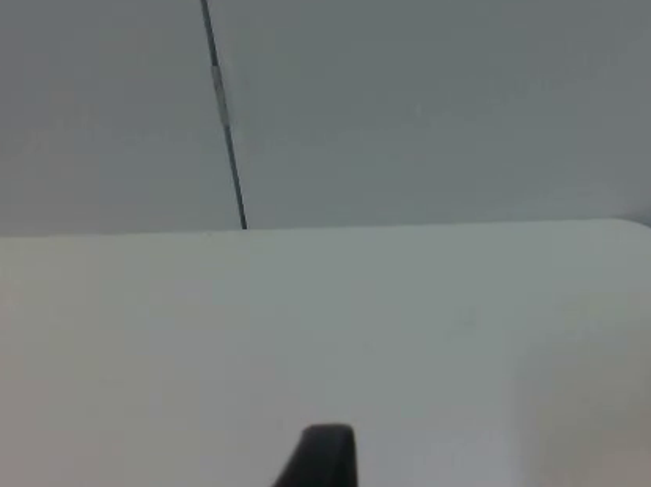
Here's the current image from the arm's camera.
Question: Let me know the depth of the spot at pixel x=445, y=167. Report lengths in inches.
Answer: approximately 24.9 in

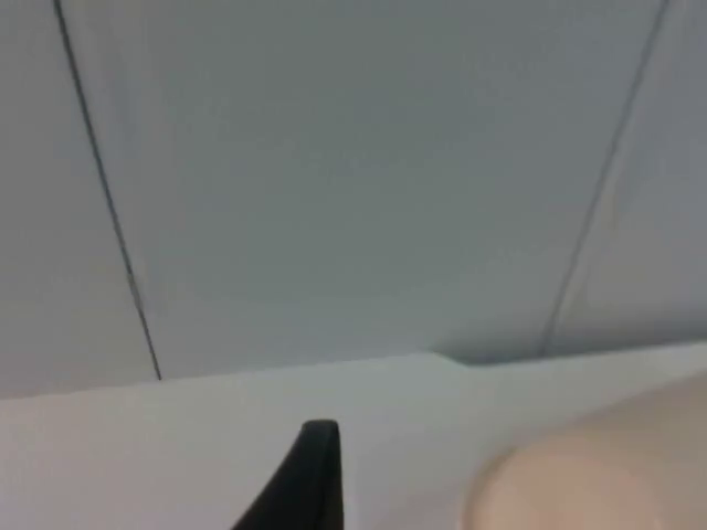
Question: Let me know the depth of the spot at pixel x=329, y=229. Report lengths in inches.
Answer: approximately 22.2 in

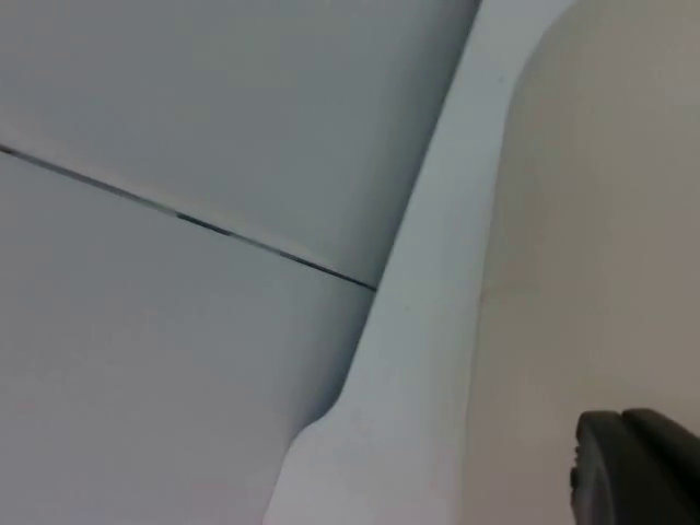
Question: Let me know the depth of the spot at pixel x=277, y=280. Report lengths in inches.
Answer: approximately 18.4 in

